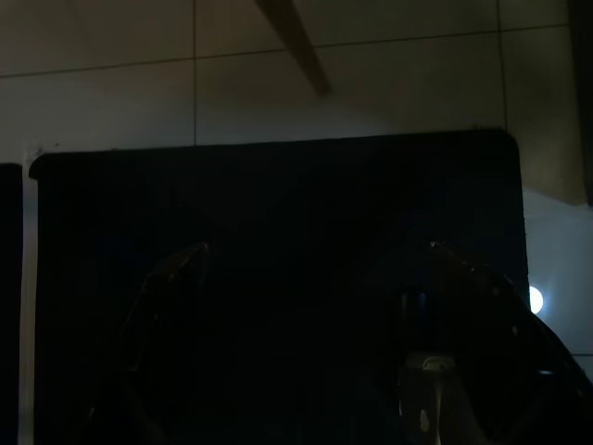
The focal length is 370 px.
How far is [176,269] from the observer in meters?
0.088

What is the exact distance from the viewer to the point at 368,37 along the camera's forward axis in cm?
70.6

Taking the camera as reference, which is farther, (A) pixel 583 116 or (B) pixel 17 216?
(B) pixel 17 216

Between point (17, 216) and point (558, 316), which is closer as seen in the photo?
point (558, 316)

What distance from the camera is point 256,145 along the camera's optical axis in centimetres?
71.6

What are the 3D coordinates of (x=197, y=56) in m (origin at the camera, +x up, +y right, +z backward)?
(0.347, -0.203, -0.764)

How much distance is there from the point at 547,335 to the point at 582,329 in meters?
0.689

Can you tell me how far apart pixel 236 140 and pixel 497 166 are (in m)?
0.479

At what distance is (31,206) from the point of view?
0.761 meters

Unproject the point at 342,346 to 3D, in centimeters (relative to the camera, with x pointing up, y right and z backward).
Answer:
(-21.3, 8.1, -64.2)

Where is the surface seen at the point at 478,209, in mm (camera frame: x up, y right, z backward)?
(23, 317, -640)

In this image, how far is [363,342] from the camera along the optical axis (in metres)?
0.637

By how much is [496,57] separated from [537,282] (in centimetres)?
40.9

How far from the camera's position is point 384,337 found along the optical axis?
0.635m

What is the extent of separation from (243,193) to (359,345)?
1.141 ft

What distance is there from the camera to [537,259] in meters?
0.617

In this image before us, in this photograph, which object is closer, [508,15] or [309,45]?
[309,45]

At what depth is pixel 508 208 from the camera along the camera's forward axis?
633 millimetres

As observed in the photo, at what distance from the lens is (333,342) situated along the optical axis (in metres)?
0.645

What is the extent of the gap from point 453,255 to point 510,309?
0.023 m

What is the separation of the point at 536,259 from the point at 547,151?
0.618ft
